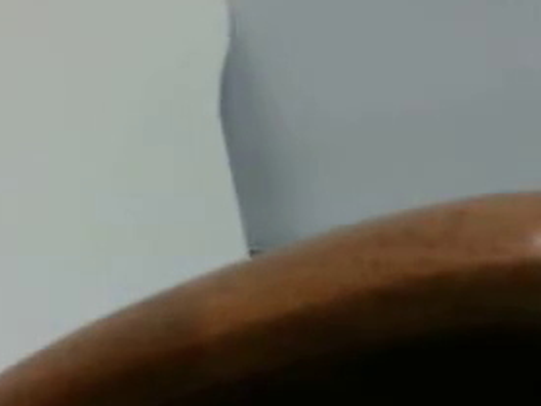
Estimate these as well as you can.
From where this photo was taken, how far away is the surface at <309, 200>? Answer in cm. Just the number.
64.6
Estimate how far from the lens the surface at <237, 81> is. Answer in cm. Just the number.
65.6
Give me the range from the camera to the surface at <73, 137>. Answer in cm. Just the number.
54.2
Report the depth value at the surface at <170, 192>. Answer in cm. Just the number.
59.7
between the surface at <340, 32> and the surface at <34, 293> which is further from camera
surface at <340, 32>
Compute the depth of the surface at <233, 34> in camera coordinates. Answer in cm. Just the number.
65.2
